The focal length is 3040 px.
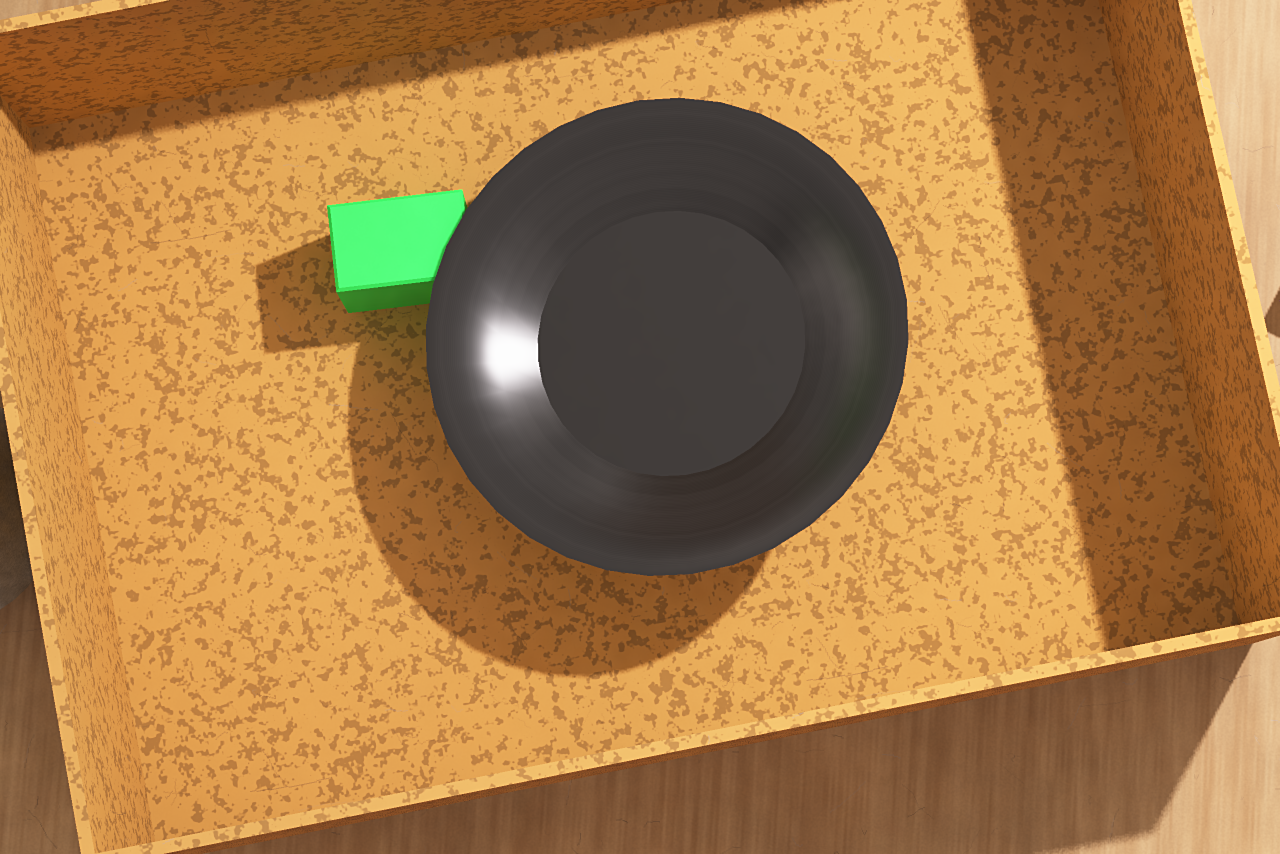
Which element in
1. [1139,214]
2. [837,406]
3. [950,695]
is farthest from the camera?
[1139,214]

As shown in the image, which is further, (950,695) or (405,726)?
(405,726)

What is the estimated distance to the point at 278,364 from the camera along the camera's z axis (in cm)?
104.1

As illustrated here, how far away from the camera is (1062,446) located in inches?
40.84

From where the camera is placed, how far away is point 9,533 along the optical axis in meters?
0.969

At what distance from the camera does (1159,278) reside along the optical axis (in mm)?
1045

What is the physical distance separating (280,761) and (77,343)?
0.159 m

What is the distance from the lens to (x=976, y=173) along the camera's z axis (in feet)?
3.444

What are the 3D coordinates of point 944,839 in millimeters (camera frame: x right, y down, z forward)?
(102, 139, 1023)

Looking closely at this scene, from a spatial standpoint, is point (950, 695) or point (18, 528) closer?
point (950, 695)

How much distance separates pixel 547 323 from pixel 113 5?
6.93 inches

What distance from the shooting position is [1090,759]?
3.368 feet

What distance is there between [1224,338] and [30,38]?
15.23 inches

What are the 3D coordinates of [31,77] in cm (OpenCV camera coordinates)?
(-19.8, -11.4, 99.1)

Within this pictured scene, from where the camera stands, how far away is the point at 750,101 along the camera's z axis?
1053 millimetres

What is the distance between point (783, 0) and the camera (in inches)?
41.64
